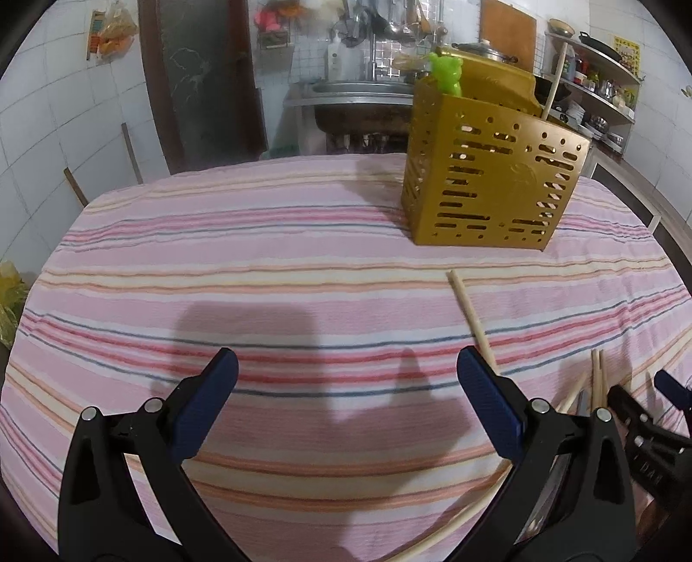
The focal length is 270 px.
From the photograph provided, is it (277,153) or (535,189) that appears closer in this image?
(535,189)

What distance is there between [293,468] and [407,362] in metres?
0.089

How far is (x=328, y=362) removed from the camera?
15.1cm

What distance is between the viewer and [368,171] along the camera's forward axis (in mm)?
303

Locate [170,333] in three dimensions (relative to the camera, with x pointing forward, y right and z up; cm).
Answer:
(15.7, -12.5, -4.1)

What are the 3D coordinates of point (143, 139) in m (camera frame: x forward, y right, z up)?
(1.105, -1.222, 0.823)

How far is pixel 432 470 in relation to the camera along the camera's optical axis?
0.348ft

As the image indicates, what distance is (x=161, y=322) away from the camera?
162 mm

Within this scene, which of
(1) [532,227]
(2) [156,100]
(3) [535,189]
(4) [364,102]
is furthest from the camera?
(2) [156,100]

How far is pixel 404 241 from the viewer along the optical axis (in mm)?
223

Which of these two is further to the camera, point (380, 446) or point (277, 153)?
point (277, 153)

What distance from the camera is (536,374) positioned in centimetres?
13.5

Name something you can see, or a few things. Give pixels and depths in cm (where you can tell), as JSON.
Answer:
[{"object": "green bear-shaped handle", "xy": [448, 71], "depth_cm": 11.6}, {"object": "single pale stick", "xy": [554, 82]}]

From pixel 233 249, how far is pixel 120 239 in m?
0.167

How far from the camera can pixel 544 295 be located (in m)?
0.178

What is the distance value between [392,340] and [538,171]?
17.7cm

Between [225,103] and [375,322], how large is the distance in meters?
1.500

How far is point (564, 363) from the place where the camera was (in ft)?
0.449
